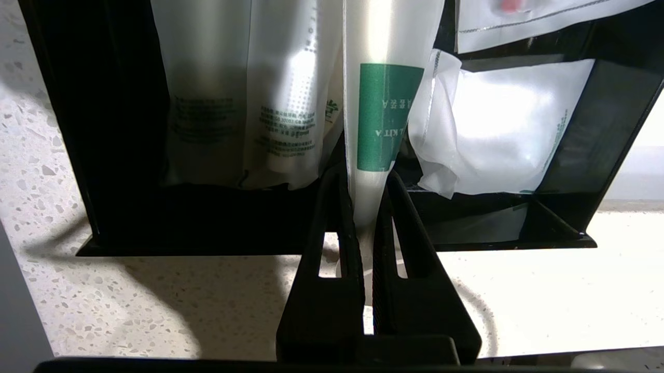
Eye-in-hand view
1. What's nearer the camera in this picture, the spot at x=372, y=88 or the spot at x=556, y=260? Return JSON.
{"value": "spot at x=372, y=88"}
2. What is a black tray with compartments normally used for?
It is used to hold small items and keep them sorted.
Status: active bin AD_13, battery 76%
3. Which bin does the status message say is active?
The active bin is AD_13.
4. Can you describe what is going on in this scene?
A black gripper is closed around a slim white wrapped item with a green block on it. Behind it is a glossy black tray with compartments holding more white packets, some with green print. The tray sits on a pale speckled surface.
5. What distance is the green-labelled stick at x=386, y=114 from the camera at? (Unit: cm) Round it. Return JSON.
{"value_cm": 9}
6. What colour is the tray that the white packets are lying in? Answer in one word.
Black
